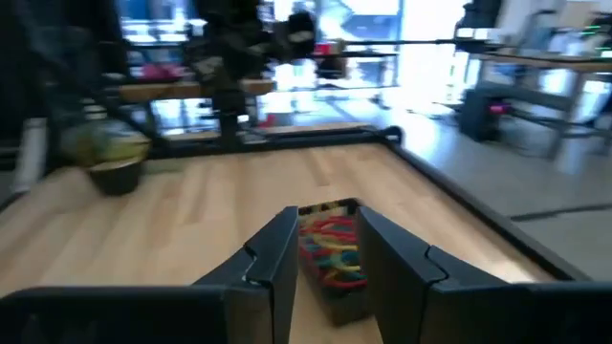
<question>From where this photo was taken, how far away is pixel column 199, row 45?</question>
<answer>Estimated at 15.9 inches.</answer>
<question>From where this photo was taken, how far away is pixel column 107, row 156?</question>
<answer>Estimated at 21.0 inches.</answer>
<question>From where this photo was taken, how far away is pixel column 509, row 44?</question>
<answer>Estimated at 135.2 inches.</answer>
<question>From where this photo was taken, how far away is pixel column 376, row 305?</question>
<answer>Estimated at 3.5 inches.</answer>
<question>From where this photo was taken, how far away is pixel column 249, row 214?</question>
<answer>Estimated at 19.2 inches.</answer>
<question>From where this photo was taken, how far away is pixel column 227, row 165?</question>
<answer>Estimated at 26.2 inches.</answer>
